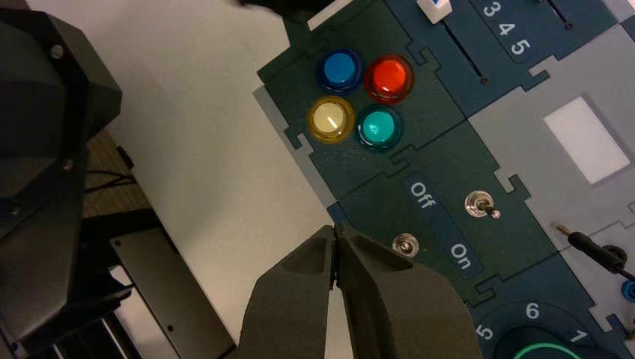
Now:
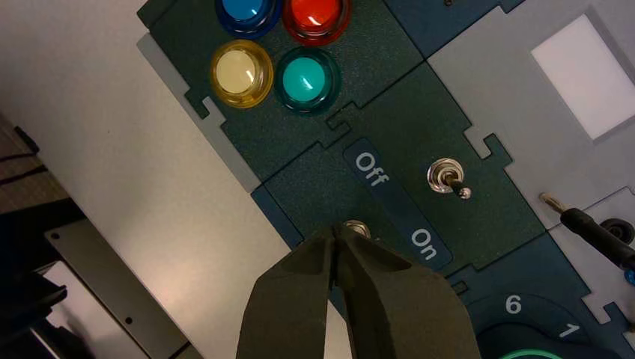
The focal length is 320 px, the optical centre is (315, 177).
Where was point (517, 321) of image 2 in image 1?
[535, 325]
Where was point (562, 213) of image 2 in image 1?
[569, 235]
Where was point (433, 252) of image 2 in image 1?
[468, 263]
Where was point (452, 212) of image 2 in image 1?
[484, 232]
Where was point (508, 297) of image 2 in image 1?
[528, 304]
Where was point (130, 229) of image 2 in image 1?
[199, 238]
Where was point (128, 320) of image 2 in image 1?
[170, 328]
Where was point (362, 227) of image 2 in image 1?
[413, 239]
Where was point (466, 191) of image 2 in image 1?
[496, 213]
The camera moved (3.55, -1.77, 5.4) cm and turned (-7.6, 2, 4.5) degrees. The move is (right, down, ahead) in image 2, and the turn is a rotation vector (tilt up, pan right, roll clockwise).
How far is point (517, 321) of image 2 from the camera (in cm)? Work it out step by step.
Same point in image 1: (535, 325)
Lens distortion: small
With the camera's turn undone = (535, 325) rotated by (7.6, -2, -4.5) degrees = (518, 258)
Parallax in y = 258 - 321 = -63 px
Pixels from centre = 258 - 177 = 81 px
Depth = (focal length × move down - pixels from centre × move ahead) / parallax = (320 × (-1.77) - 81 × 5.4) / (-63) = (-566.4 - 437.4) / (-63) = -1003.8 / (-63) = 15.9 cm
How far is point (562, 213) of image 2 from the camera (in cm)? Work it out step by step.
Same point in image 1: (569, 235)
Lens distortion: small
With the camera's turn undone = (569, 235) rotated by (7.6, -2, -4.5) degrees = (551, 172)
Parallax in y = 172 - 213 = -41 px
Pixels from centre = 172 - 177 = -5 px
Depth = (focal length × move down - pixels from centre × move ahead) / parallax = (320 × (-1.77) - (-5) × 5.4) / (-41) = (-566.4 - (-27)) / (-41) = -539.4 / (-41) = 13.2 cm
